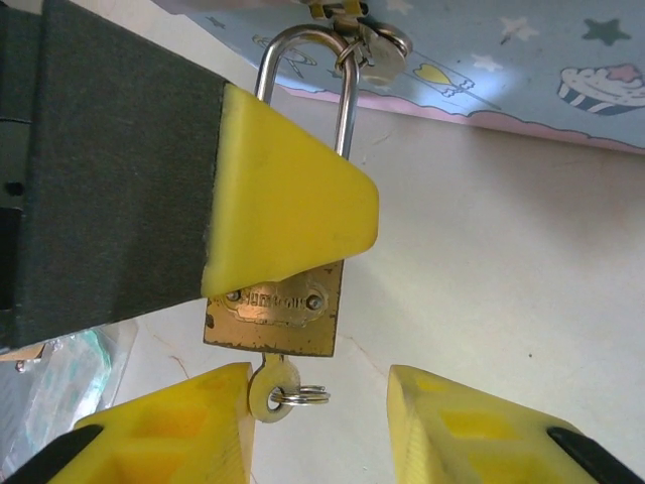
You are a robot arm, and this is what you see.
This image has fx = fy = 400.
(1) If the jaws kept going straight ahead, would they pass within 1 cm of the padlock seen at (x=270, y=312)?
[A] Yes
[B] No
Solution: [B]
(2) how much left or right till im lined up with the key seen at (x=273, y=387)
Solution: 1.2 cm to the left
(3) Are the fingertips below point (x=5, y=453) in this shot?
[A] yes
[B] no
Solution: [B]
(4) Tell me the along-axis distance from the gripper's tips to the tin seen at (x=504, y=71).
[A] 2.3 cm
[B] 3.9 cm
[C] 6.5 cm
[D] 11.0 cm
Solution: [A]
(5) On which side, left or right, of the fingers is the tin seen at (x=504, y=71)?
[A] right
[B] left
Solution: [A]
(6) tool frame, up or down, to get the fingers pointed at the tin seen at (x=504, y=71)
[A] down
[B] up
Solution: [B]
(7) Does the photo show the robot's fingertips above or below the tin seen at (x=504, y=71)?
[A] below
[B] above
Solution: [A]
